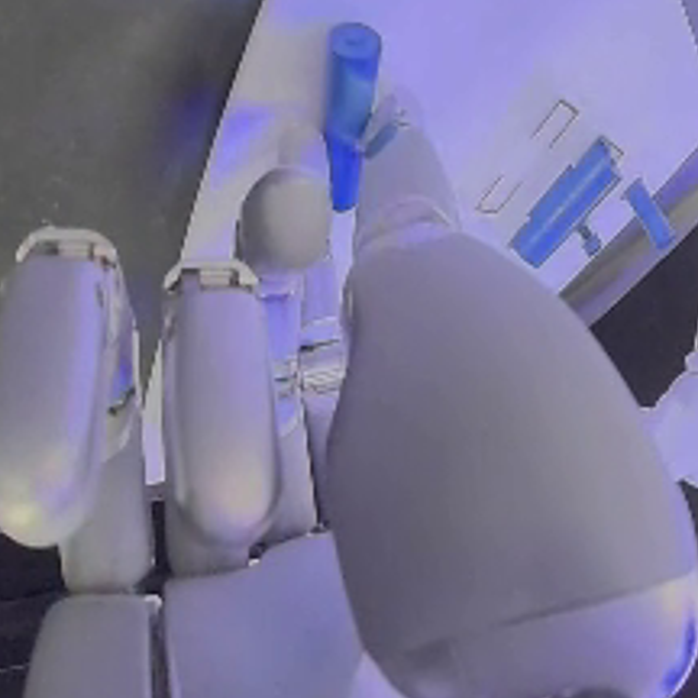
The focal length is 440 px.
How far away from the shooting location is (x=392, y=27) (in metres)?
0.106

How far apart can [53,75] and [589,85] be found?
0.666 ft

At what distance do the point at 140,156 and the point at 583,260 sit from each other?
37.5 cm

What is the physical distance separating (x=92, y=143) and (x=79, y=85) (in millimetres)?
16

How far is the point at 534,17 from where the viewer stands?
12.1 centimetres

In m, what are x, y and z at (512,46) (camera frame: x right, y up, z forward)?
(0.056, 0.083, 0.128)

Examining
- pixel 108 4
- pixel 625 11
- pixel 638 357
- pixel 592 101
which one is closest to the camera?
pixel 108 4

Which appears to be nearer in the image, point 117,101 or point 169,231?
point 117,101

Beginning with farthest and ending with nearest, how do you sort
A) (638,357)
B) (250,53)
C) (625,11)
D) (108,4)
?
1. (638,357)
2. (625,11)
3. (250,53)
4. (108,4)

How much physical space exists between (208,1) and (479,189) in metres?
0.132

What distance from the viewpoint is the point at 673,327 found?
649mm

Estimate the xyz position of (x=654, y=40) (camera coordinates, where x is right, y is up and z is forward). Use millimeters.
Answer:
(148, 116, 154)

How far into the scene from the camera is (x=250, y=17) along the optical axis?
0.304 feet

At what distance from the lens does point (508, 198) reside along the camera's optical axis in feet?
0.613

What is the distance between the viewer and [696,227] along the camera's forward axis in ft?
1.972

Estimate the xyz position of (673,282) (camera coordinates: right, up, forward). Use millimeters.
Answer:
(587, 78, 646)

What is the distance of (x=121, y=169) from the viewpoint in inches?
4.36

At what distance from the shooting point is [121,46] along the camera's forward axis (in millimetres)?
84

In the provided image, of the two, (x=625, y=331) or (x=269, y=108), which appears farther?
(x=625, y=331)

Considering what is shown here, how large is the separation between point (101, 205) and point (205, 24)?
5.6cm

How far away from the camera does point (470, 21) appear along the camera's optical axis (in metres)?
0.113

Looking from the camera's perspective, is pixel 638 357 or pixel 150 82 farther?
pixel 638 357

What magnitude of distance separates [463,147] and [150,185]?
0.116 meters
